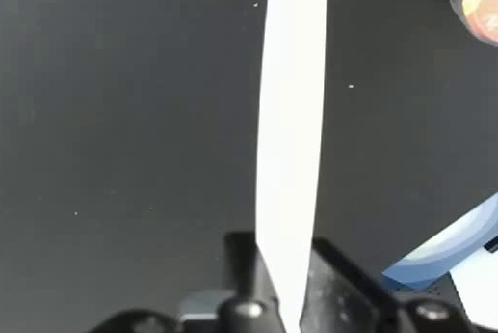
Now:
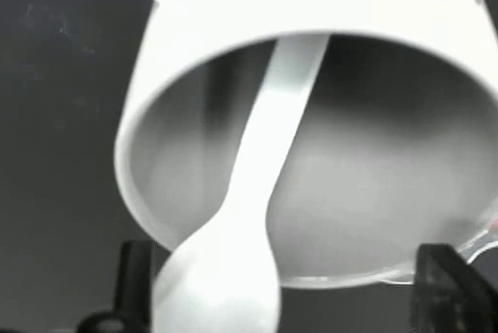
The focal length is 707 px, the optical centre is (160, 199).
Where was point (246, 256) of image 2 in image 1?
out of view
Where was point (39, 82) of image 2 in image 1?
out of view
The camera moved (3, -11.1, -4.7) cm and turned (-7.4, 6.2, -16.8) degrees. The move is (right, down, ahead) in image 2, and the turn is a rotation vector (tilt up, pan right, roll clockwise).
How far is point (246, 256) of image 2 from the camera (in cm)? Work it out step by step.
Match in image 1: out of view, so can't triangulate
Depth by eye ~ 16.4 cm
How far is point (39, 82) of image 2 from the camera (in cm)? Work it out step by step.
Match in image 1: out of view, so can't triangulate
Depth by eye ~ 31.8 cm
